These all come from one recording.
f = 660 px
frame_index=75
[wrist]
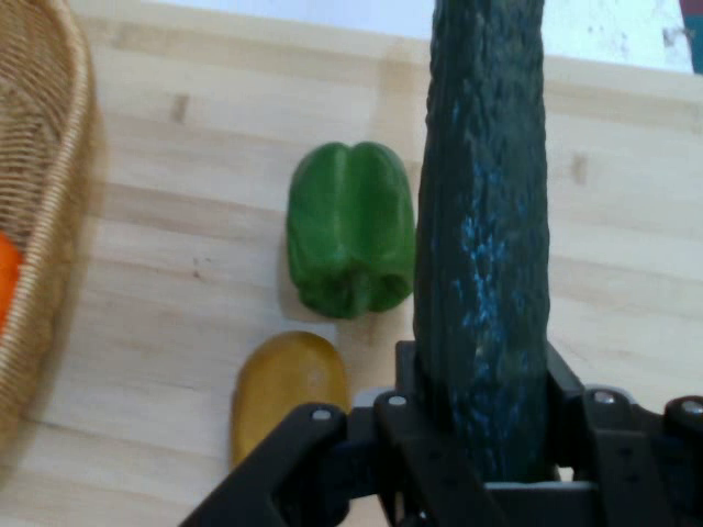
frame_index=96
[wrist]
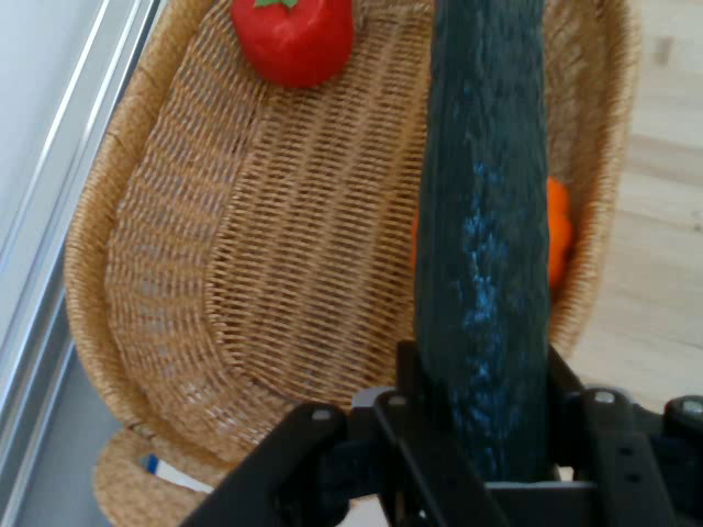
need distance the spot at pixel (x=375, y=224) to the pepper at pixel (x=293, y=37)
5 in
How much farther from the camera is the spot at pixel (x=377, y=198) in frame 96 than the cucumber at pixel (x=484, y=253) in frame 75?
10 in
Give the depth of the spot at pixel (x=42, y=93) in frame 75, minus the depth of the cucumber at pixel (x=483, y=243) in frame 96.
10 in
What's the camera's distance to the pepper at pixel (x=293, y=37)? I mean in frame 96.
15 in
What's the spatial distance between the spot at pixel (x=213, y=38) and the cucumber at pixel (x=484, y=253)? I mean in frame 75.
14 in
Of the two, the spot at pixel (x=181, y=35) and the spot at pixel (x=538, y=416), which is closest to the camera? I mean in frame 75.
the spot at pixel (x=538, y=416)
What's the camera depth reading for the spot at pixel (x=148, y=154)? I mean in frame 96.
15 in
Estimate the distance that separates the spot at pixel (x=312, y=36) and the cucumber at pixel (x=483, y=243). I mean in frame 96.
11 in
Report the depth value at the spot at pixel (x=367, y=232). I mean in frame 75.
12 in
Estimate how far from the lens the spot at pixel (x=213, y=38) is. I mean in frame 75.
17 in
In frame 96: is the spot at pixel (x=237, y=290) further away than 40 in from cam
no
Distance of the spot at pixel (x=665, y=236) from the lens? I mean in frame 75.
15 in
